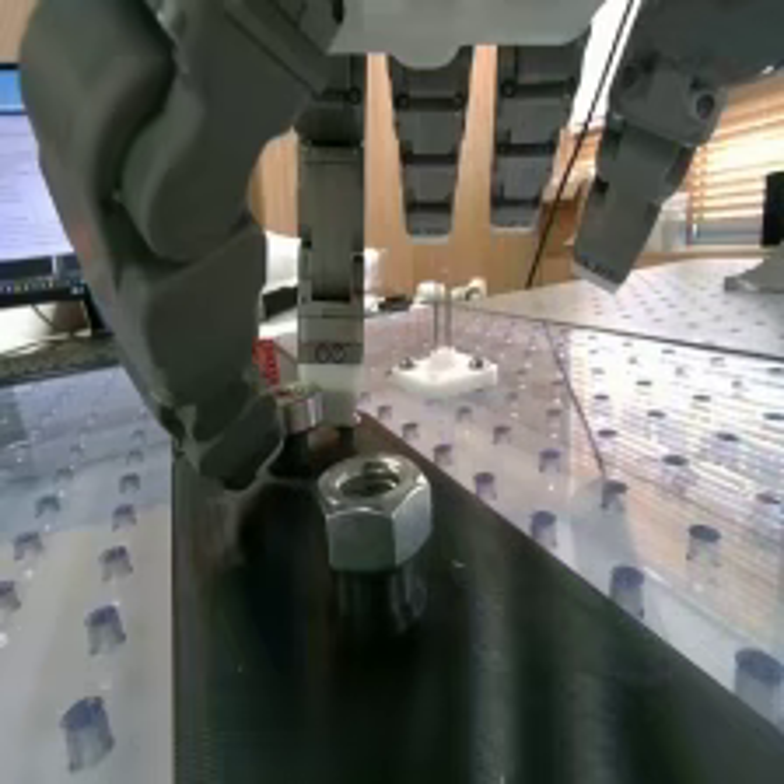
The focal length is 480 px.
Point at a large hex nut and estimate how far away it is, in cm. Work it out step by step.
Location: (376, 509)
Endpoints: (327, 514), (428, 514)
Size in the image = 428 - 327 = 101 px
Actual size ≈ 1.7 cm
Depth = focal length × actual size / size in the image = 480 × 1.7 / 101 = 8.1 cm
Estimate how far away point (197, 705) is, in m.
0.070
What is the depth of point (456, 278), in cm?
304.1
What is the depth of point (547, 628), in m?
0.077
